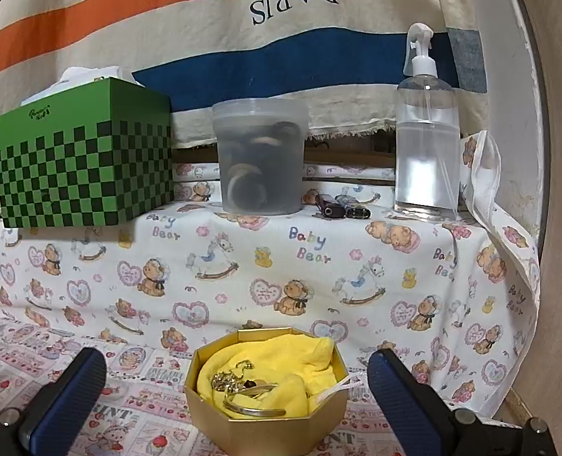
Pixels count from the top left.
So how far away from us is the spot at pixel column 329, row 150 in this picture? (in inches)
Around 16 in.

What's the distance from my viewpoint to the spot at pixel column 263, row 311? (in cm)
Around 27 cm.

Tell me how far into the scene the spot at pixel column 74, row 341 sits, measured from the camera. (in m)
Around 0.28 m.

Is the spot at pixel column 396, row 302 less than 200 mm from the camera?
No.

